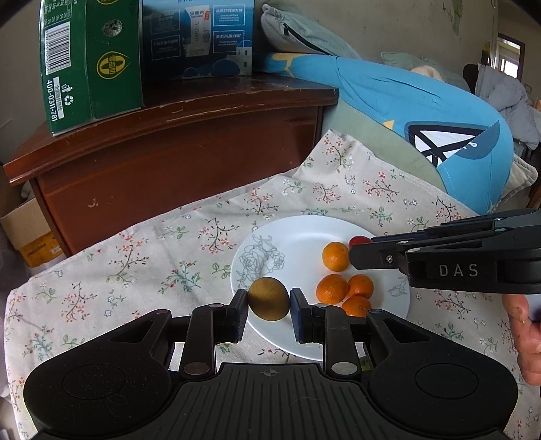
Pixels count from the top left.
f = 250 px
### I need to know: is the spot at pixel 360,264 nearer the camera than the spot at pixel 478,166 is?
yes

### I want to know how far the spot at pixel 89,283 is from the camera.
About 248 mm from the camera.

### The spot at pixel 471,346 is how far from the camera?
Maybe 204 mm.

